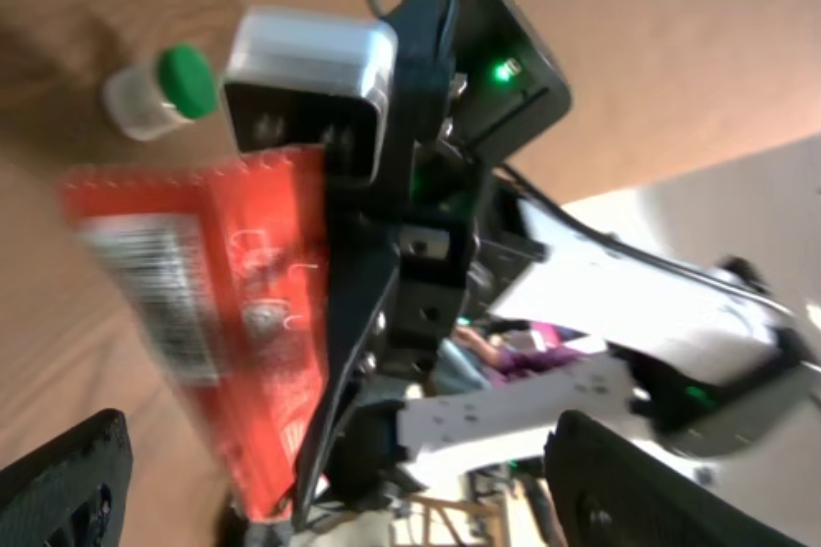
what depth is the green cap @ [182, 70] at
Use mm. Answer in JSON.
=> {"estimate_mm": 475}
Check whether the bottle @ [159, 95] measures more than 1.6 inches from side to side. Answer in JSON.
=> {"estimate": true}
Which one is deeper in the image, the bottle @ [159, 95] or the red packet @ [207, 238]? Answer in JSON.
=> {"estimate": "bottle"}
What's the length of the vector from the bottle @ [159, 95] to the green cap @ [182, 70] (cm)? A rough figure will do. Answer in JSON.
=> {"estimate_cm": 3}
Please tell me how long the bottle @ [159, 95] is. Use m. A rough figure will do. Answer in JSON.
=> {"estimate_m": 0.10}
